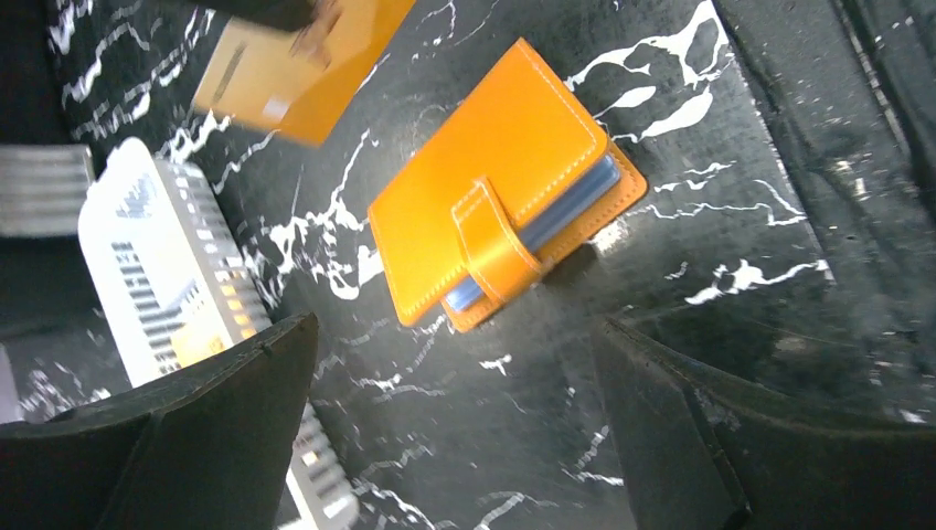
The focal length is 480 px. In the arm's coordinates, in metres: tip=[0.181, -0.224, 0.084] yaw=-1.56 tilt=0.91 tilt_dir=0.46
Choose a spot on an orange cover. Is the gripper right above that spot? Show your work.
Orange cover: pixel (521, 140)
Where the gripper would land: (532, 298)
Error right in the image ≈ 0.008 m (measured in the arm's xy plane; from this camera angle, the point appears left of the landing spot)
Error up in the image ≈ 0.062 m
Image right, in the arm's axes = (cos(yaw), sin(yaw)) = (cos(-1.56), sin(-1.56)) = (0.011, -1.000)
Image up, in the arm's axes = (-sin(yaw), cos(yaw)) = (1.000, 0.011)
Move = error right * image right + error up * image up = 0.008 * (0.011, -1.000) + 0.062 * (1.000, 0.011) = (0.062, -0.007) m
Goal = tip + move = (0.181, -0.224) + (0.062, -0.007) = (0.243, -0.231) m
Distance to move = sqrt(0.062^2 + (-0.007)^2) = 0.062 m
Lined up (within 0.02 m)? 0.062 >= 0.02, so no
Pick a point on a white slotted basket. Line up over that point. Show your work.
White slotted basket: pixel (173, 284)
Where the gripper would land: (532, 298)
Error right in the image ≈ -0.256 m
Error up in the image ≈ -0.008 m (measured in the arm's xy plane; from this camera angle, the point appears above the landing spot)
Image right, in the arm's axes = (cos(yaw), sin(yaw)) = (cos(-1.56), sin(-1.56)) = (0.011, -1.000)
Image up, in the arm's axes = (-sin(yaw), cos(yaw)) = (1.000, 0.011)
Move = error right * image right + error up * image up = -0.256 * (0.011, -1.000) + (-0.008) * (1.000, 0.011) = (-0.011, 0.256) m
Goal = tip + move = (0.181, -0.224) + (-0.011, 0.256) = (0.170, 0.032) m
Distance to move = sqrt((-0.011)^2 + 0.256^2) = 0.256 m
Lined up already (within 0.02 m)? 0.256 >= 0.02, so no
